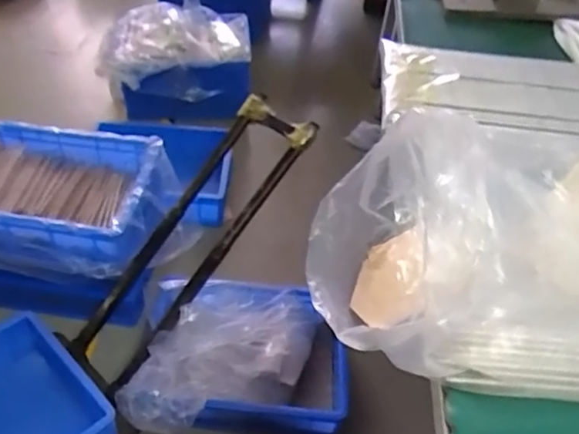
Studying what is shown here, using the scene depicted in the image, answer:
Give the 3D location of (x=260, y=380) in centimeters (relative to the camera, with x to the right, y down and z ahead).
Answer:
(-5.8, 32.1, 114.2)

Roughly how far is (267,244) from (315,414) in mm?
545

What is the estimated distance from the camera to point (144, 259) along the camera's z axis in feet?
3.728

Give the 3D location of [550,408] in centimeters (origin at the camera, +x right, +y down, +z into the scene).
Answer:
(18.9, 14.0, 43.9)

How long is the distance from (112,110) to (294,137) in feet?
2.885

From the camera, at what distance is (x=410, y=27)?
0.823 metres

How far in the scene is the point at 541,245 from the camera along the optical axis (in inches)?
17.76

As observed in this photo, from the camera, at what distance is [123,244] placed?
3.644 ft

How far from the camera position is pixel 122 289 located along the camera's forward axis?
45.68 inches

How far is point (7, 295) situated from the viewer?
122.0 centimetres

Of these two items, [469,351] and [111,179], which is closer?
[469,351]

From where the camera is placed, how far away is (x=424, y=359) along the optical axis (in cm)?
40.3

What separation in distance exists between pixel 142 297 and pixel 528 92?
2.833 feet

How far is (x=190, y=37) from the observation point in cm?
164.5

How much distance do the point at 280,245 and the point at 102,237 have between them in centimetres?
56.3

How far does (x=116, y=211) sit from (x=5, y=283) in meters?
0.306

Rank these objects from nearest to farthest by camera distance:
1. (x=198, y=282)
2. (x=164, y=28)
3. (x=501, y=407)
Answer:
(x=501, y=407) → (x=198, y=282) → (x=164, y=28)

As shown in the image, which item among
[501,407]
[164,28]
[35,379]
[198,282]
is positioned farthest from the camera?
[164,28]

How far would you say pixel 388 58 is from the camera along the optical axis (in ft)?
2.331

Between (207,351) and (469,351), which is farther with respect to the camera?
(207,351)

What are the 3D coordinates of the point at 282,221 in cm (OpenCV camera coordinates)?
(-1.9, 1.2, 147.8)

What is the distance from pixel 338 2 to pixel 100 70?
1312mm
